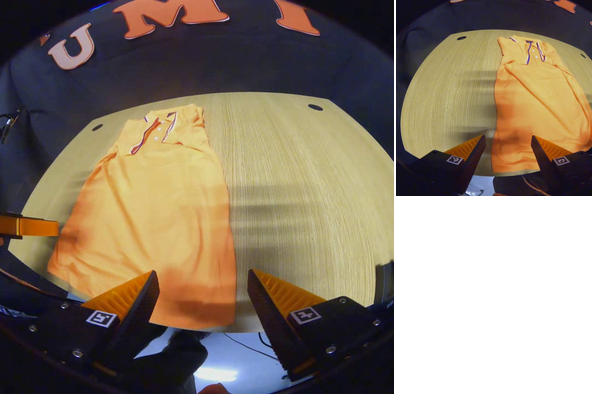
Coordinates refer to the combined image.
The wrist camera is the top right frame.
Estimate how far from the lens the tabletop at (448, 95) is. No need to be exact.
Answer: 239 mm.
What is the distance between the camera and the shirt at (539, 101)? No need to be exact.
Answer: 216 mm.
Calculate the distance from the spot at pixel (483, 69) to the spot at pixel (479, 33). No need to be exact.
Answer: 374 mm.
Calculate the distance from the spot at pixel (534, 62) to the tabletop at (448, 95). No need to be exact.
Answer: 309 mm.
Please identify which of the spot at pixel (483, 69) and the spot at pixel (535, 98) is nearest the camera.
Answer: The spot at pixel (535, 98).
Camera-wise, the spot at pixel (534, 62) or the spot at pixel (470, 132), which is closer?
Answer: The spot at pixel (470, 132).
How far would I have to move to get from the spot at pixel (470, 132) to the shirt at (539, 101) in a straight line? No need to be exact.
Answer: 196 mm.
How far is the spot at pixel (507, 88) from me, looking through this camera? No need to be exact.
Answer: 234 mm.
